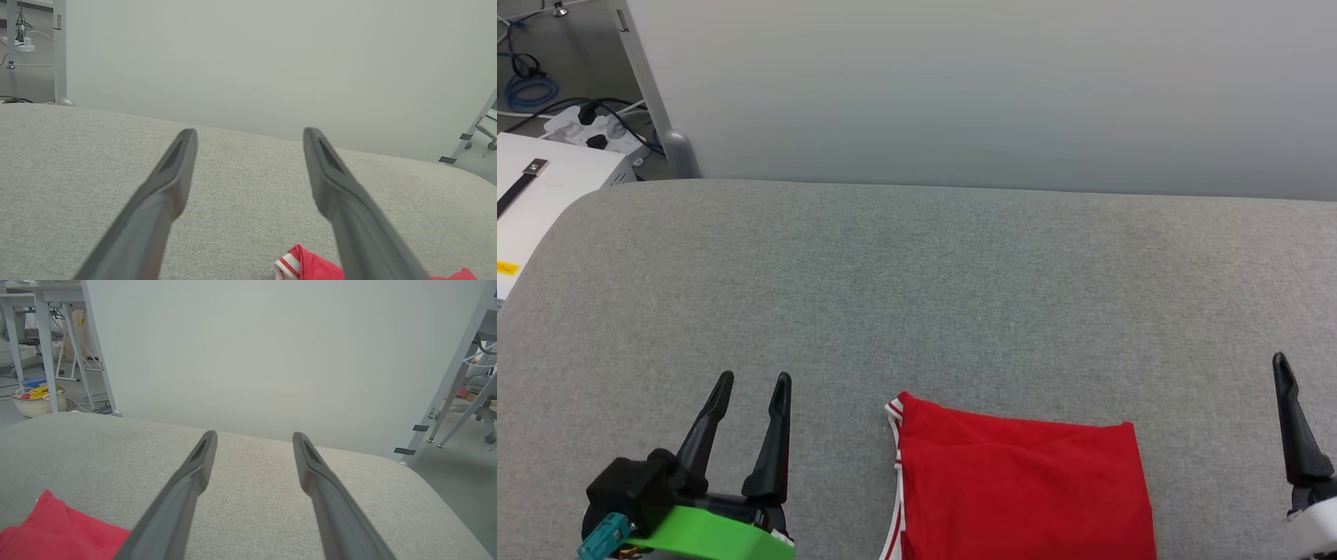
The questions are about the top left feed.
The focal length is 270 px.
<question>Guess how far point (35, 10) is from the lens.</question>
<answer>Its depth is about 230 cm.</answer>
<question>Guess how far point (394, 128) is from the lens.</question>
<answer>Its depth is about 83 cm.</answer>
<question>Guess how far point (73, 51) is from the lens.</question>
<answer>Its depth is about 63 cm.</answer>
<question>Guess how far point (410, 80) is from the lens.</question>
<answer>Its depth is about 75 cm.</answer>
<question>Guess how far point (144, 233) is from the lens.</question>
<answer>Its depth is about 7 cm.</answer>
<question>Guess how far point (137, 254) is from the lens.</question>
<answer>Its depth is about 6 cm.</answer>
